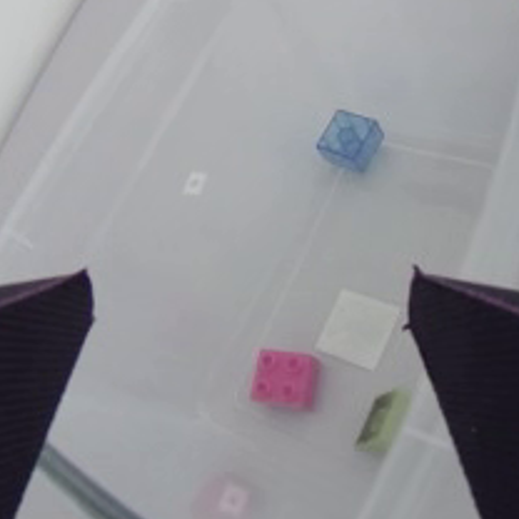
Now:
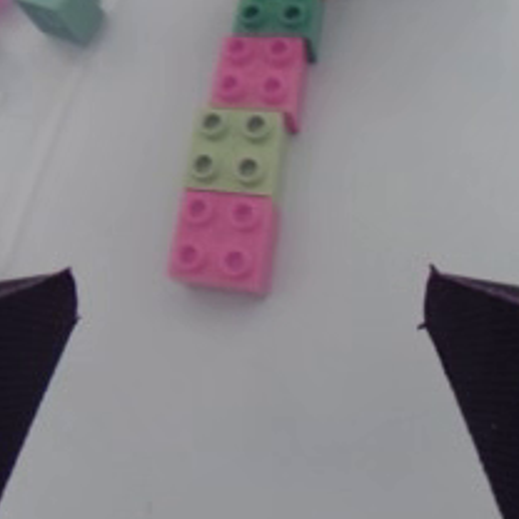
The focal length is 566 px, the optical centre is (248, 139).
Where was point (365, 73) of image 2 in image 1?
out of view
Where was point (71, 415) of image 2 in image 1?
out of view
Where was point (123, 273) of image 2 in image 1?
out of view
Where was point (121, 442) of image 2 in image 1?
out of view
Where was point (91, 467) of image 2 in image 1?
out of view
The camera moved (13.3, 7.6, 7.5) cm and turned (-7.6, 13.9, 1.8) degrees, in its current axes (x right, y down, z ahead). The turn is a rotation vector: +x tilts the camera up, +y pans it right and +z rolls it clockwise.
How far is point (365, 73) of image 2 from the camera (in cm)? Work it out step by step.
In image 1: out of view, so can't triangulate
Depth by eye ~ 22.3 cm
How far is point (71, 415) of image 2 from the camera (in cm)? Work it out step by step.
In image 1: out of view, so can't triangulate
Depth by eye ~ 19.2 cm
